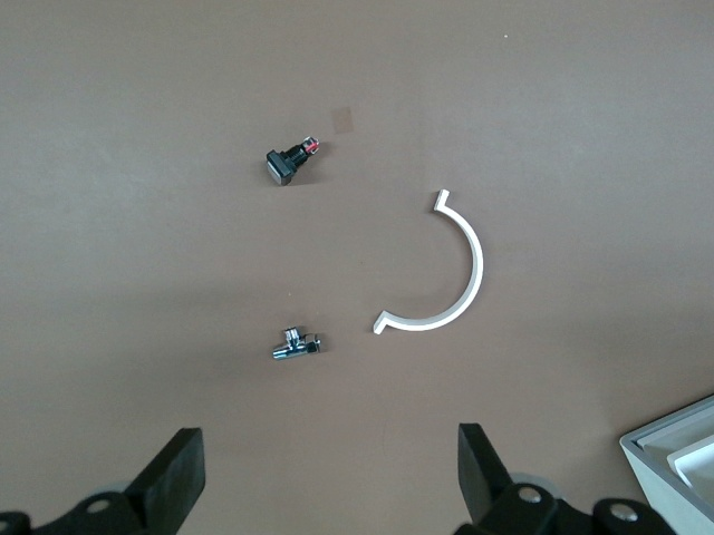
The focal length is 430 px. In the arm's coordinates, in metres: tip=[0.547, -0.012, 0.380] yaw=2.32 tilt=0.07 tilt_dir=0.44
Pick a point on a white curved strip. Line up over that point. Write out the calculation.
White curved strip: at (454, 311)
Where the gripper would land: (358, 274)
Gap right in the picture ~ 0.118 m
Gap up in the picture ~ -0.046 m
Picture right, in the arm's axes = (cos(yaw), sin(yaw)) = (cos(2.32), sin(2.32)) = (-0.681, 0.732)
Picture up, in the arm's axes = (-sin(yaw), cos(yaw)) = (-0.732, -0.681)
Move = gap right * picture right + gap up * picture up = 0.118 * (-0.681, 0.732) + (-0.046) * (-0.732, -0.681) = (-0.047, 0.118) m
Target = tip + move = (0.547, -0.012) + (-0.047, 0.118) = (0.500, 0.106) m
Length of the move = sqrt((-0.047)**2 + 0.118**2) = 0.127 m
Already lined up (within 0.02 m)? 0.127 >= 0.02, so no
